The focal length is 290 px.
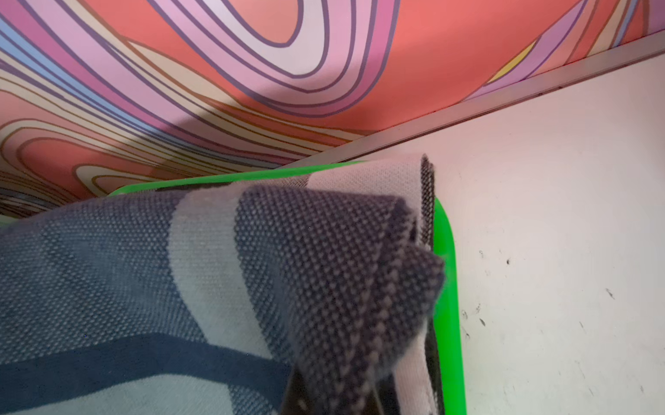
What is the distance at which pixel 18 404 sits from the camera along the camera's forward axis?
0.143 metres

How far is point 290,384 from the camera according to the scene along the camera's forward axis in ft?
0.238

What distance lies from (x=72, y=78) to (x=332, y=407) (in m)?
0.338

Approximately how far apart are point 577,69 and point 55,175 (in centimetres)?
62.4

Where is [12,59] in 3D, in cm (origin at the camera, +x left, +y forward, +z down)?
(26.2, 24.0, -11.4)

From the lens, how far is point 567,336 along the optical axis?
9.16 inches

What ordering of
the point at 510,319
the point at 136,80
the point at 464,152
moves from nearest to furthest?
the point at 510,319, the point at 136,80, the point at 464,152

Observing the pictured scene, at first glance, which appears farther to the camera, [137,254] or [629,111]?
[629,111]

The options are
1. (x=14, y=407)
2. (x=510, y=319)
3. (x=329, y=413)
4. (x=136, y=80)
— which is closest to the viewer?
(x=329, y=413)

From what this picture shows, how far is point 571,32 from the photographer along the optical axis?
28.8 cm

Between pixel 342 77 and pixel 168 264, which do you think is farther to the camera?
pixel 342 77

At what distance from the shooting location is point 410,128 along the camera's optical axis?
0.351 m

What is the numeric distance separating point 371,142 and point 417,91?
0.077 m

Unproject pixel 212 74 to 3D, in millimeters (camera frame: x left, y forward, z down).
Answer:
(113, 275, -118)

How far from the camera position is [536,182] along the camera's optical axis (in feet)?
0.905

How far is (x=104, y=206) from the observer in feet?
0.417

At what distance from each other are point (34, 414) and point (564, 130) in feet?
1.428

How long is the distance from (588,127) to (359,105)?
0.230 metres

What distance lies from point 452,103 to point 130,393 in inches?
14.91

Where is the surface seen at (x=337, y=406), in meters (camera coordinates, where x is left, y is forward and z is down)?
(-0.001, 0.065, 0.041)

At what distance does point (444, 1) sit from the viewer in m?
0.245

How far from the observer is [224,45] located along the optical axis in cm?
25.3
